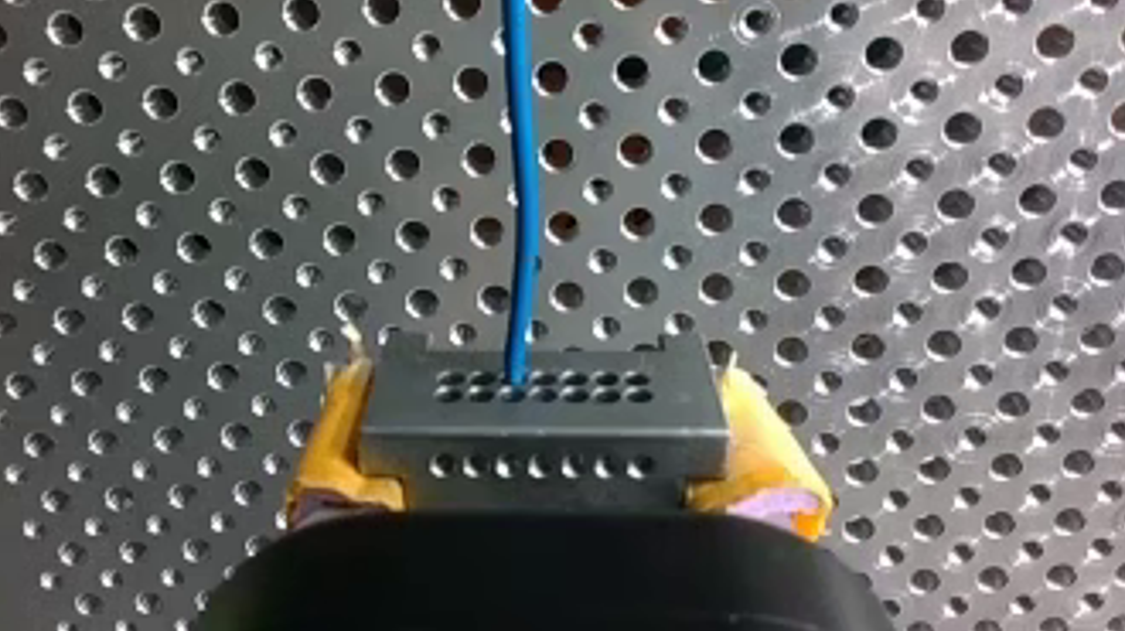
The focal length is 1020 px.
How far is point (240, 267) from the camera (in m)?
0.28
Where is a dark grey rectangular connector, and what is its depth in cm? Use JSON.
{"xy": [598, 438], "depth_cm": 11.2}
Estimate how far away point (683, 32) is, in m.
0.25
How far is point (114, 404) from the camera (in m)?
0.30
